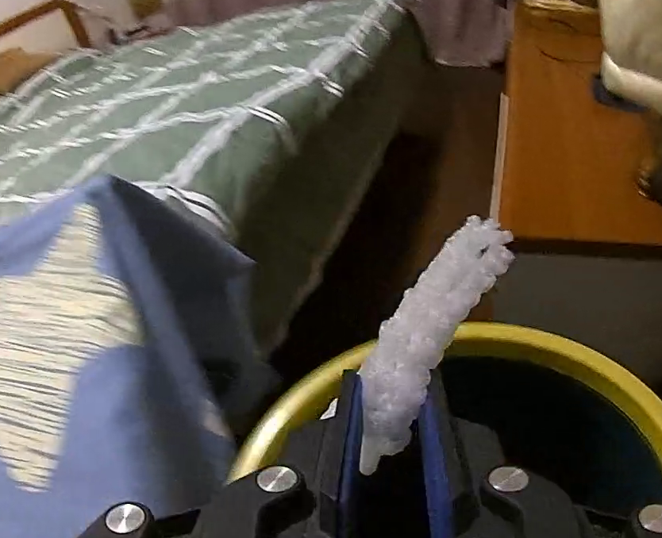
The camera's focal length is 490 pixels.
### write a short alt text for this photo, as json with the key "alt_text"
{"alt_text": "a gripper holding a bumpy white stick-shaped object over a dark bin in a bedroom"}

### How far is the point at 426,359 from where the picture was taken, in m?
approx. 0.118m

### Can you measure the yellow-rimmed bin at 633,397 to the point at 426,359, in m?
approx. 0.168m

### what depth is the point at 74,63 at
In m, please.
approx. 2.117m

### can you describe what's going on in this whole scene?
a black and blue gripper is holding a lumpy whitish piece over a dark bin with a yellow rim. a bed with a green cover is behind it on the left, with some blue fabric in front, and a brown wooden surface is on the right. it looks like a bedroom with a dark floor and curtains at the back.

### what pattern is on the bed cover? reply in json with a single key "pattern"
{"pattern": "white criss-crossing lines on green"}

